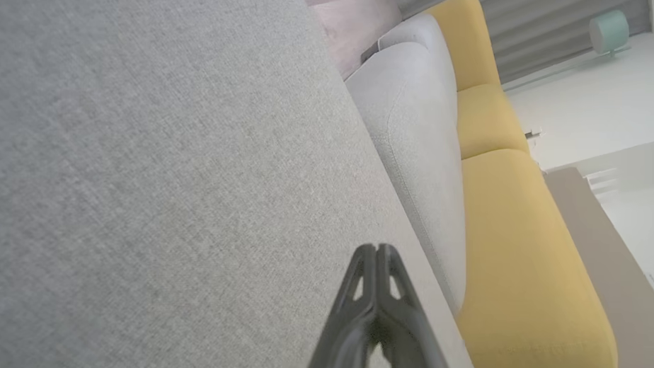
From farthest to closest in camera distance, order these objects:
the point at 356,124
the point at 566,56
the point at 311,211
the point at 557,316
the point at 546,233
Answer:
the point at 566,56
the point at 546,233
the point at 557,316
the point at 356,124
the point at 311,211

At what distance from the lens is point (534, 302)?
2.645ft

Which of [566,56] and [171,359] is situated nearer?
[171,359]

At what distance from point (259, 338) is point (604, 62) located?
3.69 m

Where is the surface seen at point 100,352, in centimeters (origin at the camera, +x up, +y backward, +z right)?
(-5.8, -12.1, -7.8)

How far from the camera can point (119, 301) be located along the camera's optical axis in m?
0.13

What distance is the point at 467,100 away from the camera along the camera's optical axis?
7.813 feet

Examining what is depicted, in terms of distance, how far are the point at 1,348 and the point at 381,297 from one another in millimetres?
112

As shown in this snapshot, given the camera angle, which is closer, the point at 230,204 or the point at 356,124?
the point at 230,204

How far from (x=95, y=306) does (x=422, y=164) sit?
672 mm

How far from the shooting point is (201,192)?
0.571 ft

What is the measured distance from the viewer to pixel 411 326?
0.07 metres

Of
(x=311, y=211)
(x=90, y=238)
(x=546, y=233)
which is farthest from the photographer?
(x=546, y=233)

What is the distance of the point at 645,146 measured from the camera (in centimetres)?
160.5

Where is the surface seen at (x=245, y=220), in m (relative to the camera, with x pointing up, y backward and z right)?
(-0.020, -0.191, -0.043)

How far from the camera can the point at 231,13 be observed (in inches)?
9.58

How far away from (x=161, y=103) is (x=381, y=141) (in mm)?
521

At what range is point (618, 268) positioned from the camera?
108.1 centimetres

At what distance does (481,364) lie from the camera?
77.3 centimetres

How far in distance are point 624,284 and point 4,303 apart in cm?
146.3

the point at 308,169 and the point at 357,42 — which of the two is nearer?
the point at 308,169

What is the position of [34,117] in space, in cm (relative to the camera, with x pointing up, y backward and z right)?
(2.2, -12.9, -9.7)

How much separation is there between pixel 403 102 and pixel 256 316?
703mm
